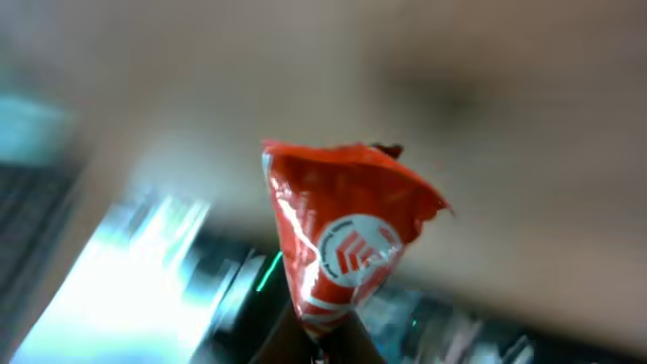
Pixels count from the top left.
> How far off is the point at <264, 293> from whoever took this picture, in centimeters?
Roughly 34.0 centimeters
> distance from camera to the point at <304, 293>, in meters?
Roughly 0.068 meters
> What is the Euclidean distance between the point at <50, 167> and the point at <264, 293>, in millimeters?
Roughly 274 millimeters
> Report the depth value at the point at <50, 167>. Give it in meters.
Roughly 0.357 meters
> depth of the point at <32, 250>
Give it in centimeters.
Roughly 35.2 centimeters
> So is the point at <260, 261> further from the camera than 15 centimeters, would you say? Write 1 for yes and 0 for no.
1
